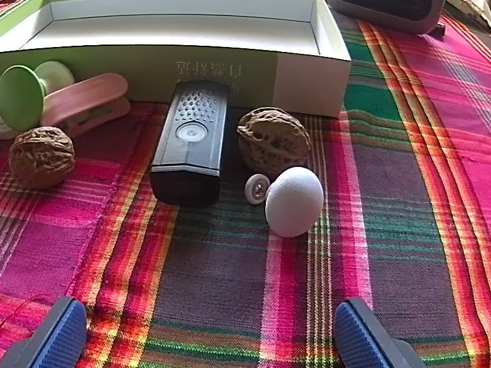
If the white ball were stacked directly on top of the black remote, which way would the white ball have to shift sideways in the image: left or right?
left
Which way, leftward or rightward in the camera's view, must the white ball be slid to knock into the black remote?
leftward
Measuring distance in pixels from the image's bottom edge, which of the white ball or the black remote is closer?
the white ball
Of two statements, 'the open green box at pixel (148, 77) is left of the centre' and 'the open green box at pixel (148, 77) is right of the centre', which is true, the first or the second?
the first
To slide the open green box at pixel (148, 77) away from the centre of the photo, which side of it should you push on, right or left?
right
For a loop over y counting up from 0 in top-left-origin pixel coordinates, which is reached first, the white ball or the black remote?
the black remote
